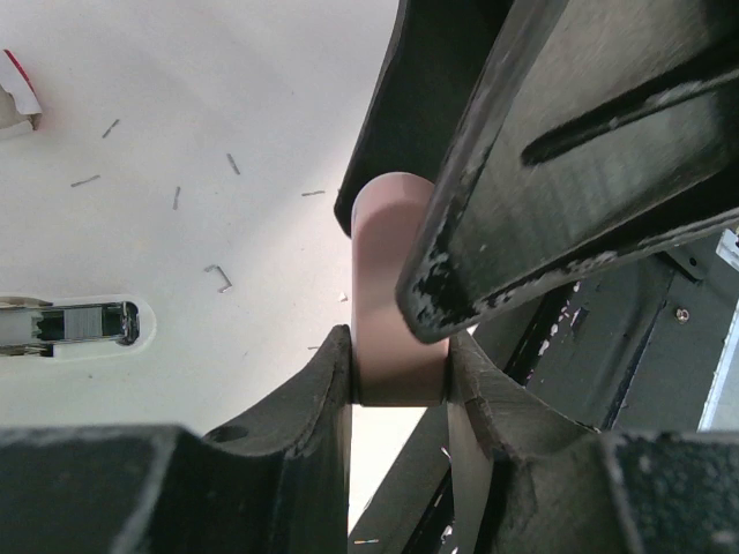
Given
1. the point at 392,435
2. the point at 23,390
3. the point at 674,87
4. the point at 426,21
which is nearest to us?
the point at 674,87

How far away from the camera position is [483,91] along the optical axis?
0.250 ft

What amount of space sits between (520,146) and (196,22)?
264mm

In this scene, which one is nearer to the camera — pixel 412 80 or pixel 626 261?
pixel 626 261

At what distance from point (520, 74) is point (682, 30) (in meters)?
0.030

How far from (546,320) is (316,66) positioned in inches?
8.05

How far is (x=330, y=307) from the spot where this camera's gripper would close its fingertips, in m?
0.114

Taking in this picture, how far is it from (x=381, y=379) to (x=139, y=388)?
14.6cm

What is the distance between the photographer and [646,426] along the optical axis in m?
0.287

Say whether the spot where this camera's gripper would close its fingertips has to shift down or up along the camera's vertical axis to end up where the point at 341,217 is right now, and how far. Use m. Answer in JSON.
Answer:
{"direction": "up", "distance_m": 0.037}

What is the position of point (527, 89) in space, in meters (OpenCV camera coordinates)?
(0.024, -0.029, 0.074)

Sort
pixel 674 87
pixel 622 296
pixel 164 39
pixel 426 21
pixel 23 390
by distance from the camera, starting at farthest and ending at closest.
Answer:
1. pixel 622 296
2. pixel 164 39
3. pixel 23 390
4. pixel 426 21
5. pixel 674 87

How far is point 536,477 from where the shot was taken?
4.7 centimetres

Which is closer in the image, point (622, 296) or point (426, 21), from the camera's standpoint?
point (426, 21)

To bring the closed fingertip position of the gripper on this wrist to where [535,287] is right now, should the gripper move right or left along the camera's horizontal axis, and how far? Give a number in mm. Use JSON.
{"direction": "right", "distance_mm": 19}

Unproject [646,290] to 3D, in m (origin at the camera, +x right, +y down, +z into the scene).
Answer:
(0.185, 0.009, 0.317)

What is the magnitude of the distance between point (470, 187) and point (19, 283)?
221 millimetres

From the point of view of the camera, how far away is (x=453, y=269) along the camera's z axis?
3.23 inches

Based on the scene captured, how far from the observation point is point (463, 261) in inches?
3.22

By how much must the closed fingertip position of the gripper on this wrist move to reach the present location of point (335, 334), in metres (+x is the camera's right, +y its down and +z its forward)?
(-0.019, -0.003, -0.011)

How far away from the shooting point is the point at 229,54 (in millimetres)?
282

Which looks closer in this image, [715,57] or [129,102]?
[715,57]

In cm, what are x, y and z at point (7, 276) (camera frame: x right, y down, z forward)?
(-15.3, 0.0, 22.3)

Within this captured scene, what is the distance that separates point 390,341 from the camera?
121 millimetres

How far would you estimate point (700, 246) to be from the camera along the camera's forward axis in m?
0.336

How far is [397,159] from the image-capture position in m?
0.154

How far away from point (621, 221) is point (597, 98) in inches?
0.87
